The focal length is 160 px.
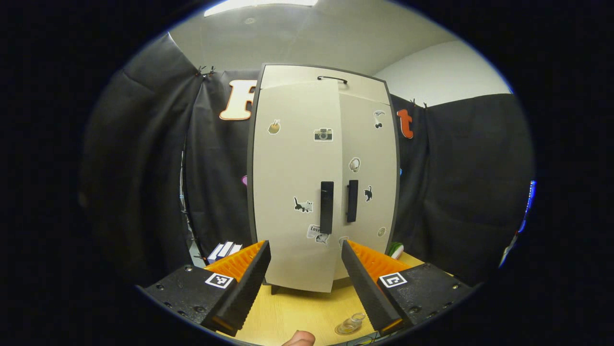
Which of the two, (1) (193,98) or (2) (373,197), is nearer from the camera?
(2) (373,197)

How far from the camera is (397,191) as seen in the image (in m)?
0.472

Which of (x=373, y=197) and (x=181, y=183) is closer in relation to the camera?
(x=373, y=197)

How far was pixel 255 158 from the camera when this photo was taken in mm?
409

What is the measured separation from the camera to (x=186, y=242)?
573 millimetres

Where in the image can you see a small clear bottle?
(352, 322)

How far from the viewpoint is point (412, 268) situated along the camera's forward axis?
0.064m

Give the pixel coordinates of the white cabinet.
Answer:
(307, 192)

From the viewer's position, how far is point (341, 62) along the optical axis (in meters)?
1.589

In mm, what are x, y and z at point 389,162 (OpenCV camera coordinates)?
(290, -52, 473)

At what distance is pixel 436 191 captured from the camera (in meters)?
0.835

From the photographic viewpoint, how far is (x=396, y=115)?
86.4cm

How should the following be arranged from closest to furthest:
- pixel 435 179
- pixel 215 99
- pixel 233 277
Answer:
pixel 233 277
pixel 215 99
pixel 435 179

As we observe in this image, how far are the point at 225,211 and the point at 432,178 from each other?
4.662 feet

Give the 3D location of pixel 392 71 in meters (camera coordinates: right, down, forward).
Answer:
(1.334, -1.817, 1.541)

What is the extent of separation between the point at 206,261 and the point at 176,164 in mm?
668

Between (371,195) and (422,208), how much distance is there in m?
0.874

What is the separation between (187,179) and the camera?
63.1 centimetres

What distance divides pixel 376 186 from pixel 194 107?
0.999 m
